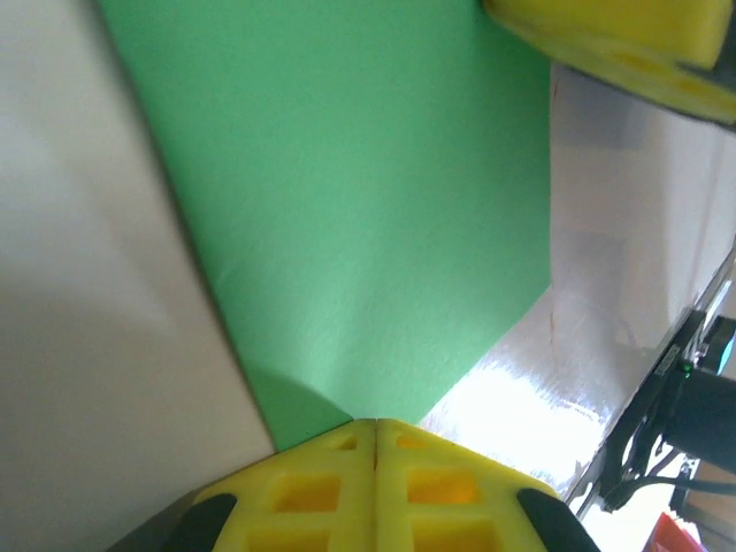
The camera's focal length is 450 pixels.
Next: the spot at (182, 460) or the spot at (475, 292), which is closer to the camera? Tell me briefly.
Pretty sure it's the spot at (182, 460).
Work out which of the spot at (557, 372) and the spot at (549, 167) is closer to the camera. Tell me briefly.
The spot at (549, 167) is closer to the camera.
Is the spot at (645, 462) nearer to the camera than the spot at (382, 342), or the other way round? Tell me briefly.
That's the spot at (382, 342).
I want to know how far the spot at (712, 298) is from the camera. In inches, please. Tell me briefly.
Close to 17.9in.
